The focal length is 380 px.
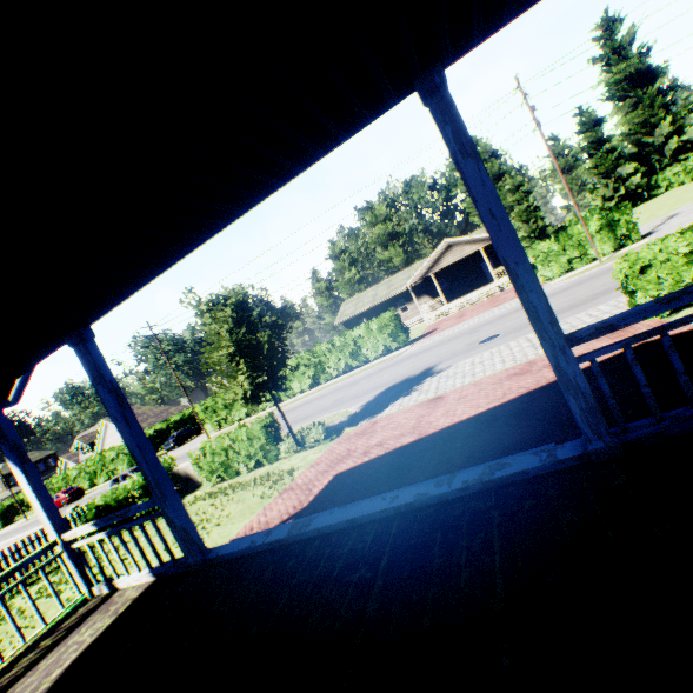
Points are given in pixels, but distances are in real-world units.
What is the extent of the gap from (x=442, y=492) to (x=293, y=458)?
10620 millimetres

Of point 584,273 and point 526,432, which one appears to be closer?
point 526,432

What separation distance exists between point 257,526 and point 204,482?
29.1 ft

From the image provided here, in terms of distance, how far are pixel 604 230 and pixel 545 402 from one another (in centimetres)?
2210

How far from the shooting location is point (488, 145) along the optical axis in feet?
234

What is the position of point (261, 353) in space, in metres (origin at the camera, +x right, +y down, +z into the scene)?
(-2.90, 0.25, 12.93)

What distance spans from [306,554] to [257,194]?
373 cm

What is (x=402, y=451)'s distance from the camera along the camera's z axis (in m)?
8.46

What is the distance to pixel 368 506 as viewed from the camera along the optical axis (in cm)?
419

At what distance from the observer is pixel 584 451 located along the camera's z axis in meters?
3.24

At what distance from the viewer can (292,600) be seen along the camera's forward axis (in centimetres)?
340

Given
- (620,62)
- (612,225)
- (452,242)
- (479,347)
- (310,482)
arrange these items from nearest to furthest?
(310,482), (479,347), (612,225), (452,242), (620,62)

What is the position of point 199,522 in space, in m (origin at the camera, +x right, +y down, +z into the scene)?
(-3.80, 4.57, 9.81)

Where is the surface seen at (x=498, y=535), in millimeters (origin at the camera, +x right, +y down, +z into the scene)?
(1176, 1470, 2900)

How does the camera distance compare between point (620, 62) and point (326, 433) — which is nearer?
point (326, 433)

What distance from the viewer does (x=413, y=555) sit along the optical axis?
316 centimetres

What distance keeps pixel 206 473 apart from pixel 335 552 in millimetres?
13324

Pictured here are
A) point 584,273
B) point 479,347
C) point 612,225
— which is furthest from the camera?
point 612,225

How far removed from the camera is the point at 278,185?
366cm

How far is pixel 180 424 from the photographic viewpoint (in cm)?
5688

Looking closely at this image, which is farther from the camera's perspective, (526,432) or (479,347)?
(479,347)

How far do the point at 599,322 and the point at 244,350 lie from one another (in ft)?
36.6

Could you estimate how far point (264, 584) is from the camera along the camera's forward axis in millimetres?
3887
